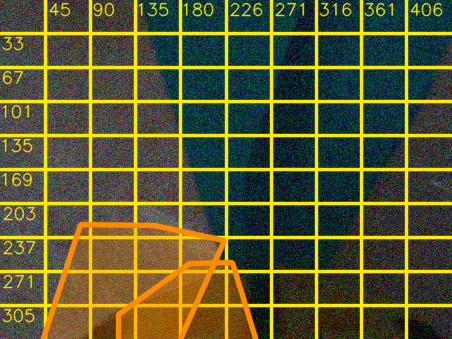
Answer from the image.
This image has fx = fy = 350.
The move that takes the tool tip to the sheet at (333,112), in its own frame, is 0.7 in right, 1.7 in up and 0.5 in forward.
